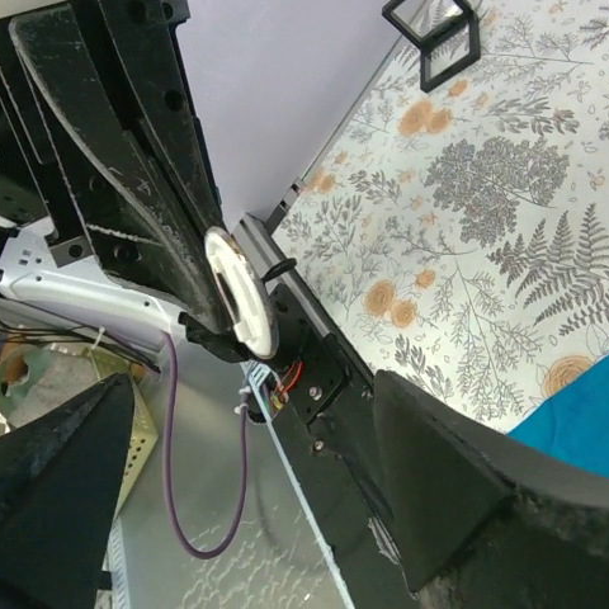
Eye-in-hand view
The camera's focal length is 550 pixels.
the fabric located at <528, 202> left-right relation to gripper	right
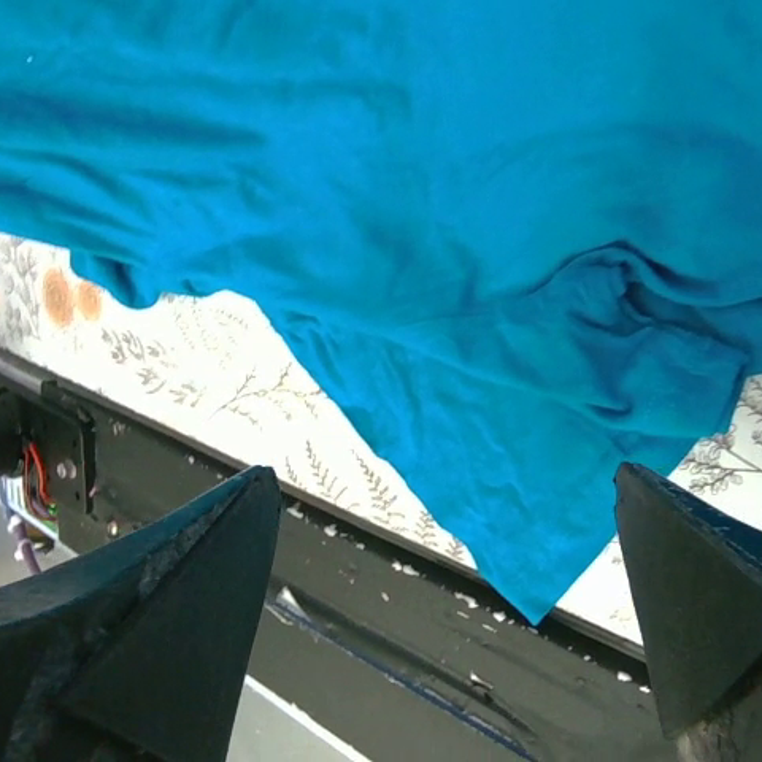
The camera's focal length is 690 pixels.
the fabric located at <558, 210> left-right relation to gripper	right
